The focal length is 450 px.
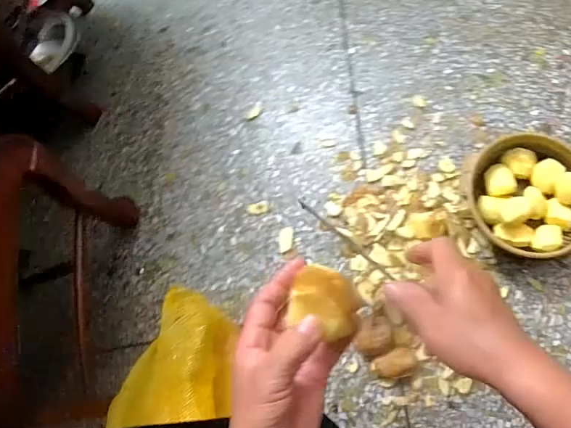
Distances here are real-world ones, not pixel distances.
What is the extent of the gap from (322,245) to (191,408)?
1.116 ft

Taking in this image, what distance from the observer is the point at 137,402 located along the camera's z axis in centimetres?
63.7

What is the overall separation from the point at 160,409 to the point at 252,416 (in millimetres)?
408

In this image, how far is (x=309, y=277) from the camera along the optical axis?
0.946ft

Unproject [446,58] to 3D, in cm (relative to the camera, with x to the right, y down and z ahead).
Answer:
(29.6, -31.8, 80.7)

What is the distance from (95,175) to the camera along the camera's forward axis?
99.7cm

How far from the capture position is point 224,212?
32.83 inches

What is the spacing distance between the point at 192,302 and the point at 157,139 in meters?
0.416

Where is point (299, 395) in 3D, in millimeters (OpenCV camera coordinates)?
(6, 125, 294)

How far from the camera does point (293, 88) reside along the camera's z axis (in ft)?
2.910

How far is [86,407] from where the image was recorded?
2.118 feet

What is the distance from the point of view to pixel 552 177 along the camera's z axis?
0.621 metres

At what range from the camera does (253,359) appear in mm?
295

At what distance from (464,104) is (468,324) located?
61.4 cm

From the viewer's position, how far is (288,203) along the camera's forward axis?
80.0 centimetres

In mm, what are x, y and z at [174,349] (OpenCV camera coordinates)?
(-181, 199, 656)
